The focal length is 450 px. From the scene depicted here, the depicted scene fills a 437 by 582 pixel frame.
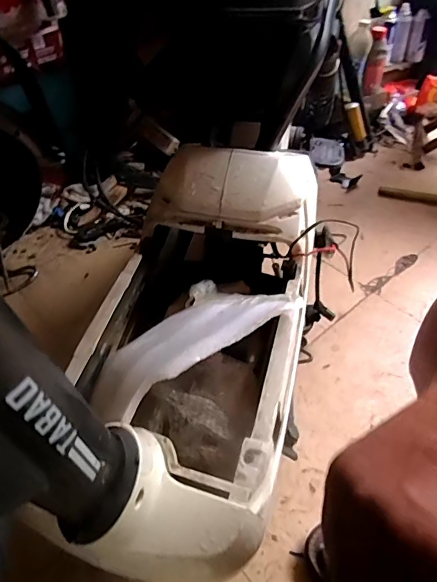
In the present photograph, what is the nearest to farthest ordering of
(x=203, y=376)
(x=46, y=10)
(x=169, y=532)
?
(x=169, y=532)
(x=203, y=376)
(x=46, y=10)

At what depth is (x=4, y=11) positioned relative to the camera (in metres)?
0.919

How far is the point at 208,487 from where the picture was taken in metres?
0.406

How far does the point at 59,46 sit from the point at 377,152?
99.1 cm

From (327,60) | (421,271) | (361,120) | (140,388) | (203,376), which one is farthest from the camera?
(361,120)

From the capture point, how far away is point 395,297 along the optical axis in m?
1.020

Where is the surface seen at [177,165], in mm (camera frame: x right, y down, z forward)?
(-60, -182, 643)

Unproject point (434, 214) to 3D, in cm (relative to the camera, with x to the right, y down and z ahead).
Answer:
(56.3, -20.0, 118.8)

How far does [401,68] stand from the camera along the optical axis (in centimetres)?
154.9

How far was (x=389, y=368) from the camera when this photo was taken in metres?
0.894

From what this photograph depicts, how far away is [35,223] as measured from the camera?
3.282 feet

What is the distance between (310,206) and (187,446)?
36.0cm

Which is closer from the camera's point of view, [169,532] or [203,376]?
[169,532]

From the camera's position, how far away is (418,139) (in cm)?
146.9

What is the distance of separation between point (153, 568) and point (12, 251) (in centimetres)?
75.7

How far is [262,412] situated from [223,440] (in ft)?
0.206

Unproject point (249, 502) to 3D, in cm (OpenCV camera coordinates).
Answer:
(2.7, 18.4, 40.0)

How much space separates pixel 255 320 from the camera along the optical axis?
0.481 m

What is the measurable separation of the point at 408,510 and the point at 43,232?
988 mm

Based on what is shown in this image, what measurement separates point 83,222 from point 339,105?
0.857 meters

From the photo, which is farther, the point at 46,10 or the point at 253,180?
the point at 46,10

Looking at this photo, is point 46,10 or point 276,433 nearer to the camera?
point 276,433

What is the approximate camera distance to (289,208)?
60.7 centimetres
